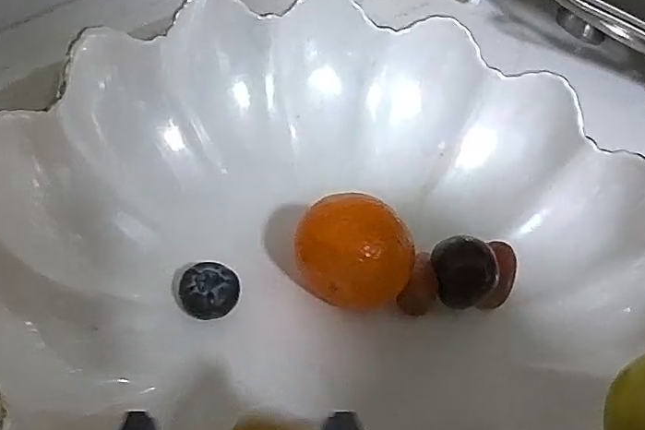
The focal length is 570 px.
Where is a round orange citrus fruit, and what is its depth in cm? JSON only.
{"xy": [355, 250], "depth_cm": 19.5}
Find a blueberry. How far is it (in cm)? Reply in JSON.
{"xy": [207, 287], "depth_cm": 20.6}
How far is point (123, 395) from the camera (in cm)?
18.5
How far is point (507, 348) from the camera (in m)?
0.219
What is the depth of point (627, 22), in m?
0.326
